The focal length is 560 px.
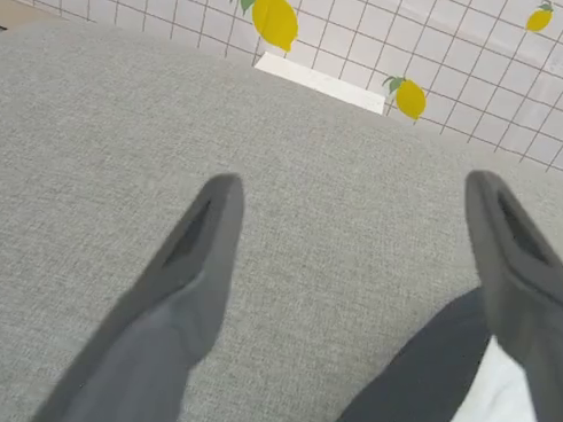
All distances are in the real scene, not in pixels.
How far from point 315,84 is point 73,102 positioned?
0.62 m

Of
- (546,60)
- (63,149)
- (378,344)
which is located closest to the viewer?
(378,344)

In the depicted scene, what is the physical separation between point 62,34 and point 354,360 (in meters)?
0.31

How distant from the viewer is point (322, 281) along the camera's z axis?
10.71 inches

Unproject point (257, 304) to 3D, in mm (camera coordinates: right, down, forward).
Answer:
(-10, 40, 255)

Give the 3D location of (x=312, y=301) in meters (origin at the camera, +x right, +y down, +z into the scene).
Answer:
(0.014, 0.040, 0.262)

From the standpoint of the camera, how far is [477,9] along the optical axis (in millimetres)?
823

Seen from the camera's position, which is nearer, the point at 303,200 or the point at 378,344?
the point at 378,344

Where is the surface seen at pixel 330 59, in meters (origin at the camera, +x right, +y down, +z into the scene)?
(0.081, -0.258, 0.931)

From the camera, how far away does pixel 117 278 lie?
9.85 inches

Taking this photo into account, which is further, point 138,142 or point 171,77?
point 171,77

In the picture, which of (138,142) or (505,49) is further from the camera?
(505,49)

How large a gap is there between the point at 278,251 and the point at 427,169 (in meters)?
0.15

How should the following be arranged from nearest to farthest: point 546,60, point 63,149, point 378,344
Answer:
point 378,344 < point 63,149 < point 546,60

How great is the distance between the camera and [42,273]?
245mm

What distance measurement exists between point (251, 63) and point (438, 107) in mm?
331

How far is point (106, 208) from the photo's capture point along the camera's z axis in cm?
28.2

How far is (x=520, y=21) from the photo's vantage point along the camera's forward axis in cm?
81.5

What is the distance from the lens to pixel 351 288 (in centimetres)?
27.2

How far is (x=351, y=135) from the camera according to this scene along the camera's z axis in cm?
38.8

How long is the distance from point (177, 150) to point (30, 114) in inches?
3.31

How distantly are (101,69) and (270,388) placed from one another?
0.25 meters

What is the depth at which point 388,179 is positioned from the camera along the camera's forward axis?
35.5 centimetres
